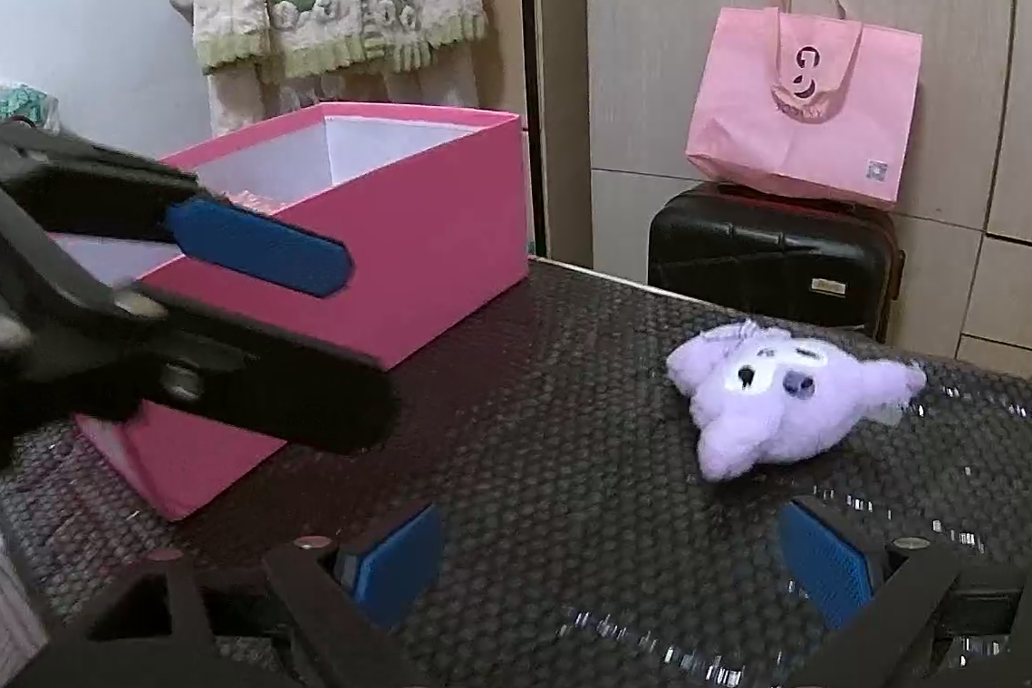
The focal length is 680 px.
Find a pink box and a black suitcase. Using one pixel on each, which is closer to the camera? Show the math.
Pink box: pixel (419, 189), depth ≈ 33.5 cm
Black suitcase: pixel (823, 264), depth ≈ 86.6 cm
Comparison: 33.5 < 86.6
Closer: pink box
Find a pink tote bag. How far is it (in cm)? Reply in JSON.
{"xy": [802, 108], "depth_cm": 87.2}
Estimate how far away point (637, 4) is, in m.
1.006
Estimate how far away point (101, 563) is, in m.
0.222
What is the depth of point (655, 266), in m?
0.982
